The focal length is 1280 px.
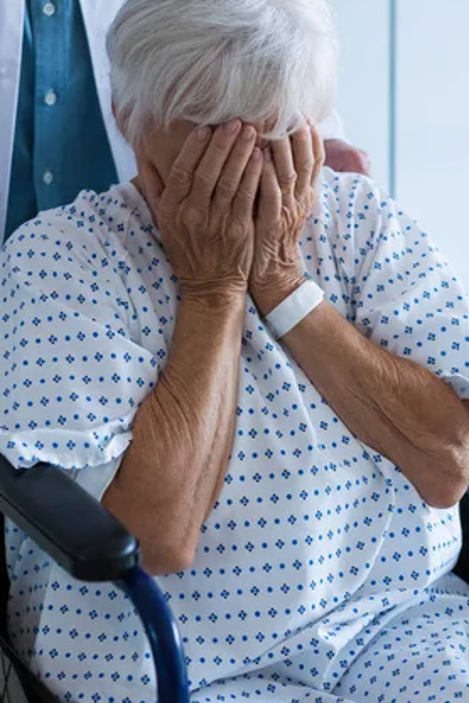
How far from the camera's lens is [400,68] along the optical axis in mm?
3316

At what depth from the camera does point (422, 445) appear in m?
1.50

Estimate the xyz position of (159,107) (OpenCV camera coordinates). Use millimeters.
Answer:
(-84, -273, 1434)

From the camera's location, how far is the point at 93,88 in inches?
72.0

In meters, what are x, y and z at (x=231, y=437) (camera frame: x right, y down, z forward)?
(0.00, 0.10, 1.45)

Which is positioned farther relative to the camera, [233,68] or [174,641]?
[233,68]

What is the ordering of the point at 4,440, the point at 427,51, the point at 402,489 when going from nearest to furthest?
the point at 4,440
the point at 402,489
the point at 427,51

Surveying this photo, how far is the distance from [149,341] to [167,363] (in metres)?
0.04

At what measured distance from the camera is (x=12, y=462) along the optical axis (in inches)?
49.6

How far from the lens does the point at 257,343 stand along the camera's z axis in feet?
4.98

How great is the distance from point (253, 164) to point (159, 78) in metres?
0.14

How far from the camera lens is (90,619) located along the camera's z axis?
54.7 inches

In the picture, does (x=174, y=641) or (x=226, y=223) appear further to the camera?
(x=226, y=223)

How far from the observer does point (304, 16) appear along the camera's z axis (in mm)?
1461

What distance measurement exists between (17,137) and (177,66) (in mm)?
481

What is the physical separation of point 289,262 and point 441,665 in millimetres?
495

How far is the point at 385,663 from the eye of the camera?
58.0 inches

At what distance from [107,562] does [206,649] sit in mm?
390

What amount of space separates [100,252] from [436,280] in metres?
0.42

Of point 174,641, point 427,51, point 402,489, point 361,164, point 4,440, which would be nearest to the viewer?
point 174,641

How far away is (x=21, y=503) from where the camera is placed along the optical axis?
118cm

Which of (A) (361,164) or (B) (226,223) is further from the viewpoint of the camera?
(A) (361,164)

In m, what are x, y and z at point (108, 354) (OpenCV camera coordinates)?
(-0.14, 0.00, 1.38)
